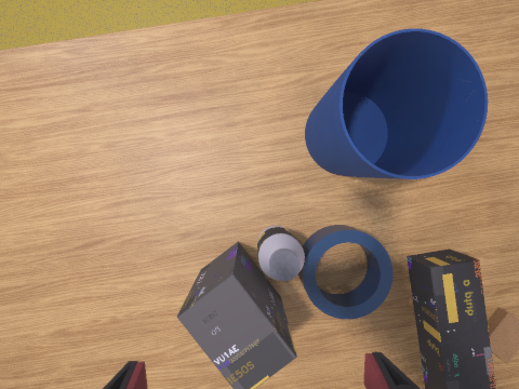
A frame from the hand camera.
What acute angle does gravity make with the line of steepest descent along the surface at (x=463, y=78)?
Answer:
0 deg
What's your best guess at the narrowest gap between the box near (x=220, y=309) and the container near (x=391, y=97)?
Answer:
138 mm
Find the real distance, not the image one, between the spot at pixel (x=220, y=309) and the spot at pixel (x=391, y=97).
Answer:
299 mm
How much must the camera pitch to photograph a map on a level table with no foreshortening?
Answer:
3 deg
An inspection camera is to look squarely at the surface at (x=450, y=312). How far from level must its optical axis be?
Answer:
90 deg
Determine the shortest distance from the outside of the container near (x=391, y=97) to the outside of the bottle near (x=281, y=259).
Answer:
88 mm
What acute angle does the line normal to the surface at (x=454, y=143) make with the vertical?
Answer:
90 deg
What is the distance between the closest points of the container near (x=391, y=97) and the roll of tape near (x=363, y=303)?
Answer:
62 mm
